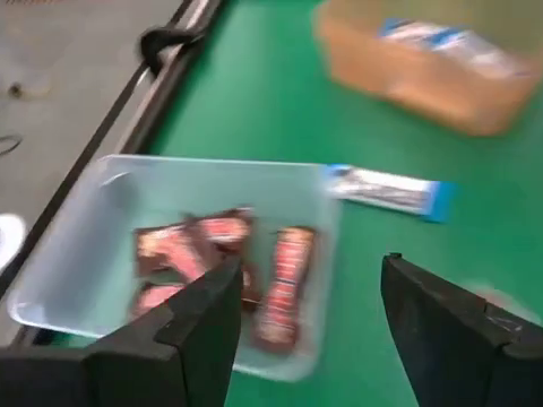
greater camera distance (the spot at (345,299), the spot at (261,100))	spot at (261,100)
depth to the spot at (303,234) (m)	0.245
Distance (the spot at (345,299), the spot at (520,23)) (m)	0.281
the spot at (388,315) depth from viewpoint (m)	0.099
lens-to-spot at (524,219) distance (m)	0.247
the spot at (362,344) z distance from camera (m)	0.227
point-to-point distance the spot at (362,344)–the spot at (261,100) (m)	0.248
